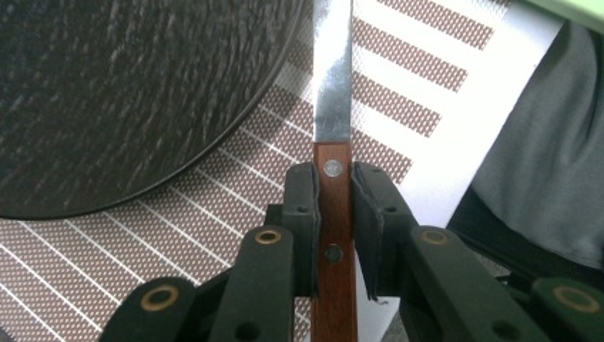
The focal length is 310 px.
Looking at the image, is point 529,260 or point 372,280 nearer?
point 372,280

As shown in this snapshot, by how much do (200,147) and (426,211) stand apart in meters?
0.09

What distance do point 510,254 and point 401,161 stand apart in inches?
8.18

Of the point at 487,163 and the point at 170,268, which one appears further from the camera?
the point at 487,163

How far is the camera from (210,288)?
64mm

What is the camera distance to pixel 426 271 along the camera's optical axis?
2.41 inches

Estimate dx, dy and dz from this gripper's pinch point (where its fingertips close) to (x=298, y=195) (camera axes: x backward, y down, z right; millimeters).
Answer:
(29, 0, -11)

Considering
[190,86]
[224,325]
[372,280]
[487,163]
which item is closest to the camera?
[224,325]

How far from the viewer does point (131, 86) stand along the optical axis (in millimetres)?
132

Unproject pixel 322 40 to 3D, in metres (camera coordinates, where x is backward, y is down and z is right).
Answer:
(-0.100, -0.042, 0.007)

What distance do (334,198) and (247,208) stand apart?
47 millimetres

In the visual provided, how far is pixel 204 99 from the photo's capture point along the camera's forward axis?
121 millimetres

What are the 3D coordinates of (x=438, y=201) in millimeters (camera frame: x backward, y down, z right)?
(-123, 13, 55)

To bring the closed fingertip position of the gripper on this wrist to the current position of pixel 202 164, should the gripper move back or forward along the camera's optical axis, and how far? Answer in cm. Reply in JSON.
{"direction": "forward", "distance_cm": 2.1}

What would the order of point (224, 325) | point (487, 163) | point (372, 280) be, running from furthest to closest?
point (487, 163), point (372, 280), point (224, 325)

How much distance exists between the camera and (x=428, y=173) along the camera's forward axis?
12.5 centimetres

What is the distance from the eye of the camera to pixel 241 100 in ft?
0.37

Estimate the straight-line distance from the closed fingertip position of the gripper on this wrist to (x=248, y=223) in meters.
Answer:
0.04

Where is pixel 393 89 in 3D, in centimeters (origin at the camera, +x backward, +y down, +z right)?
(-13.1, -3.5, 3.9)

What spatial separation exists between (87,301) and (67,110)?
0.269 ft

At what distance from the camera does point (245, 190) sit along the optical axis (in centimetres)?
13.0

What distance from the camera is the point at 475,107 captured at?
0.416 feet

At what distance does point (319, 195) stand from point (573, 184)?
0.23 meters

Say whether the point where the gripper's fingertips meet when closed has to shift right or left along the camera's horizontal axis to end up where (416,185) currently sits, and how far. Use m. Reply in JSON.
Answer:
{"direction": "right", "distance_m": 0.036}

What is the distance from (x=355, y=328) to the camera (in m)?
0.09

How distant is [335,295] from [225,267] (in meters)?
0.06
